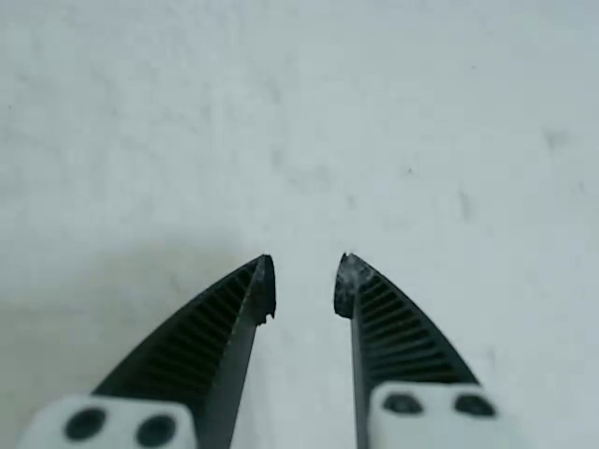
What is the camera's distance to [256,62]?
0.19 meters

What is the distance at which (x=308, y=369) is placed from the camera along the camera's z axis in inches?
6.85

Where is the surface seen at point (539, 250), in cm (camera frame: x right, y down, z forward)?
(12.0, 1.3, 22.0)

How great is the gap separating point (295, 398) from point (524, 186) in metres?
0.16

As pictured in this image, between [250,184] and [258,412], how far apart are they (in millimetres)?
91

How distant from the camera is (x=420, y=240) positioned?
200 millimetres

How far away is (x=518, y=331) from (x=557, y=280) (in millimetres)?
38

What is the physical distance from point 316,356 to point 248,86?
0.12 meters

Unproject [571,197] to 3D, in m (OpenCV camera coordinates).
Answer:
(0.144, -0.015, 0.232)

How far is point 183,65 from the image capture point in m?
0.18

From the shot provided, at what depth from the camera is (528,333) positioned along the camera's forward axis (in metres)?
0.21

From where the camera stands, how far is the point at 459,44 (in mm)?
223

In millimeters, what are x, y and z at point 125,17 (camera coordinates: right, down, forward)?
(-76, -87, 178)

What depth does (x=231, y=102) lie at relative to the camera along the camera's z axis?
184mm

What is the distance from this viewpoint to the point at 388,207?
0.20m

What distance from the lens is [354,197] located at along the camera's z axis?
19.3 centimetres

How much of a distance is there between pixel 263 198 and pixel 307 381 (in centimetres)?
7.8

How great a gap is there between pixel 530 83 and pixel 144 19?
0.20 meters
